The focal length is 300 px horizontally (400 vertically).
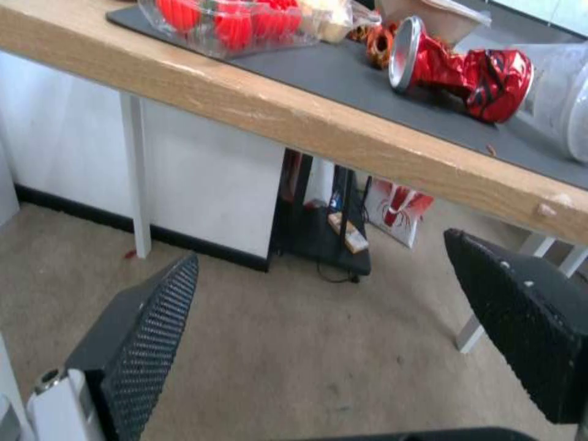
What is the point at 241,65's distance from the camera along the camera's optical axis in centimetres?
22.5

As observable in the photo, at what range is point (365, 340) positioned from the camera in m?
1.044

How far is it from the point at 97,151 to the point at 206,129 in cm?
37.5

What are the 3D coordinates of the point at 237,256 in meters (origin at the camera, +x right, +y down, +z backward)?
(-0.207, 0.085, -1.101)

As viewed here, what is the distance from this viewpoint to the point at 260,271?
112.0 centimetres

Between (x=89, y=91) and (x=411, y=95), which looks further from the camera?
(x=89, y=91)

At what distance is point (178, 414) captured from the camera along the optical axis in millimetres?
742

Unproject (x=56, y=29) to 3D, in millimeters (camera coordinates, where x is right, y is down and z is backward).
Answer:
(-153, -96, -190)

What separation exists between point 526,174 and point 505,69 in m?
0.088

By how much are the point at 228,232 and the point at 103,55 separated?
882 mm

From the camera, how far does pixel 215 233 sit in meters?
1.070

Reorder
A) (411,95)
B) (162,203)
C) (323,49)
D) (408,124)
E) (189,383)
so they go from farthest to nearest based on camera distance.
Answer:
(162,203) → (189,383) → (323,49) → (411,95) → (408,124)

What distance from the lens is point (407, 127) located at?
23.3cm

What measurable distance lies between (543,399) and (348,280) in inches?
45.61

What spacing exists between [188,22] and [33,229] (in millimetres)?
1113

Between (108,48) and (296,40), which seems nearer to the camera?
(108,48)

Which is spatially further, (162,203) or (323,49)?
(162,203)

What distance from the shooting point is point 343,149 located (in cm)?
20.9

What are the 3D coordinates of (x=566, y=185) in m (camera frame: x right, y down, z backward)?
(0.218, -0.024, -0.236)

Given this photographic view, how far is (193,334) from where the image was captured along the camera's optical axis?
0.892 meters

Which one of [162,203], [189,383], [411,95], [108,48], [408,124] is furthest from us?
[162,203]

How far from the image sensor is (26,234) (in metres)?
0.965

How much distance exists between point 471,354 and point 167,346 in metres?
1.306
